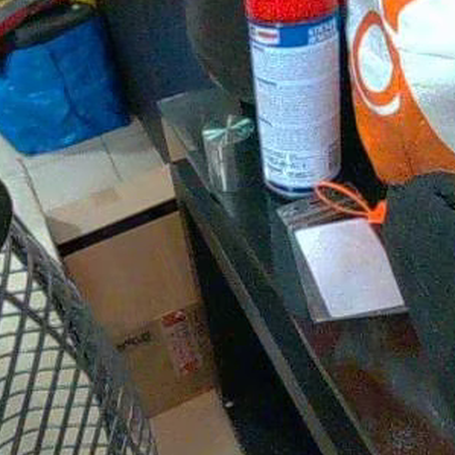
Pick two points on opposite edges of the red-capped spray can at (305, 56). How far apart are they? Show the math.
Physical span ≈ 5.5 cm
Opposite edges: (252, 58), (340, 55)
Span in pixels = √((340 - 252)² + (58 - 55)²) = 88 px
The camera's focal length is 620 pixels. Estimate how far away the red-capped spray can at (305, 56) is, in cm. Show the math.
Depth = focal length × physical span / span in pixels = 620 × 5.5 / 88 = 38.8 cm
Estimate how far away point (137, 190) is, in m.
0.992
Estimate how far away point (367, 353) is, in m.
0.340
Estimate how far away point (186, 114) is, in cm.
60.0
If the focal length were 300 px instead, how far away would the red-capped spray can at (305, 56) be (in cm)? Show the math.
Depth = focal length × physical span / span in pixels = 300 × 5.5 / 88 = 18.8 cm
